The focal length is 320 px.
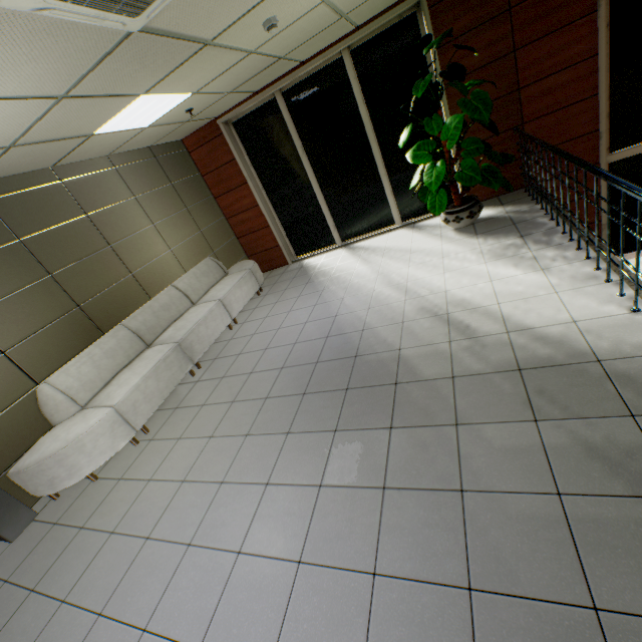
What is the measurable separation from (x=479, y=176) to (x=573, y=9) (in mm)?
2523

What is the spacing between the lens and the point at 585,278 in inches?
122

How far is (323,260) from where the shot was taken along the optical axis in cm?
698

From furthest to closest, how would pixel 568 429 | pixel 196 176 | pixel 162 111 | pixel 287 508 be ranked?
pixel 196 176
pixel 162 111
pixel 287 508
pixel 568 429

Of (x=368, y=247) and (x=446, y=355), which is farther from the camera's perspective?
(x=368, y=247)

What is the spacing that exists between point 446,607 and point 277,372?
2.79 metres

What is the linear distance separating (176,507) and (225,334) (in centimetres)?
326

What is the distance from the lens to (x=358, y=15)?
4508 mm

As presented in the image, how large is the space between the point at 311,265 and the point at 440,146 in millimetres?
3295

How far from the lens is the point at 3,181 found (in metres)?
3.94

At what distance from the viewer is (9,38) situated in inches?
73.6

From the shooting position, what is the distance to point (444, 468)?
2146 millimetres

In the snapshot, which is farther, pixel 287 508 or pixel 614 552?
pixel 287 508

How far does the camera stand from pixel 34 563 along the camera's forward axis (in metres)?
3.00

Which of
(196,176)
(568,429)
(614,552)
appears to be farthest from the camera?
(196,176)

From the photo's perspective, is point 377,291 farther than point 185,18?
Yes

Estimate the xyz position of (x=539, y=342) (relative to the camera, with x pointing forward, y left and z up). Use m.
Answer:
(2.70, -1.83, -0.18)

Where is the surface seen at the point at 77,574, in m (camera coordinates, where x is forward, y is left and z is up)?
(2.69, 2.04, -2.12)

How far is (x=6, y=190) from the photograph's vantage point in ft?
13.0

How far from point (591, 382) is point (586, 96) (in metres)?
5.03

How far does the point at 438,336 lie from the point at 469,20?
483 centimetres

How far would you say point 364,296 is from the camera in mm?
4734

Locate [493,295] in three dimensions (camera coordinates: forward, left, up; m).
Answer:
(3.49, -1.87, 0.28)
